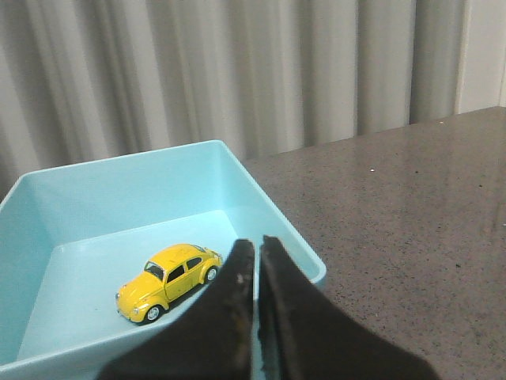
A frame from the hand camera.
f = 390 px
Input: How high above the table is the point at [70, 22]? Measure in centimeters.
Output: approx. 25.4 cm
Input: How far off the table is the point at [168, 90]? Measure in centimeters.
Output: approx. 13.7 cm
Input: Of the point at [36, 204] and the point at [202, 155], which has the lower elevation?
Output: the point at [36, 204]
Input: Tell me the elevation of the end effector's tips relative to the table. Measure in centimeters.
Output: approx. 17.7 cm
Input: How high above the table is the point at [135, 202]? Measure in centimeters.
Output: approx. 3.9 cm
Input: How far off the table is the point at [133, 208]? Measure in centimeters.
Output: approx. 3.1 cm
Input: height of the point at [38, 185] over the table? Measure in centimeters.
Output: approx. 8.6 cm
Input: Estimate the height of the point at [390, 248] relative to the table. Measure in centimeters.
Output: approx. 0.0 cm
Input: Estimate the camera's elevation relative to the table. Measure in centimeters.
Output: approx. 25.3 cm
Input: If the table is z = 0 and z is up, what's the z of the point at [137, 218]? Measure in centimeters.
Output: approx. 1.7 cm
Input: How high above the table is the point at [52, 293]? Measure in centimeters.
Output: approx. 0.0 cm
